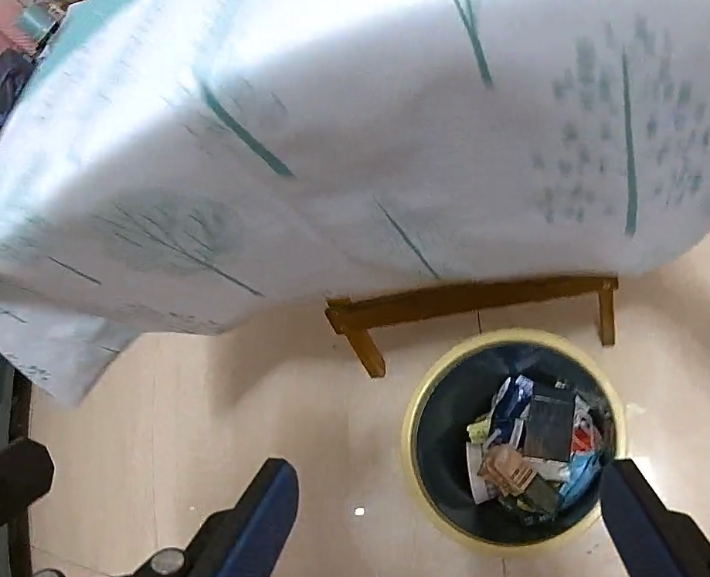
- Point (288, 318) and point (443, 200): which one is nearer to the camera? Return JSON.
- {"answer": "point (443, 200)"}
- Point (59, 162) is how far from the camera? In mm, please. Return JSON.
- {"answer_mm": 206}
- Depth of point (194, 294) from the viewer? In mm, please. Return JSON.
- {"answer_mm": 291}
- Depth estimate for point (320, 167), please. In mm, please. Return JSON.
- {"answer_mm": 177}
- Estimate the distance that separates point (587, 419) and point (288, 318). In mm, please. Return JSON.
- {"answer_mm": 592}
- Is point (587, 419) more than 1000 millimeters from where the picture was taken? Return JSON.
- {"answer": false}
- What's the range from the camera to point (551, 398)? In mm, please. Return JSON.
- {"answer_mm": 555}
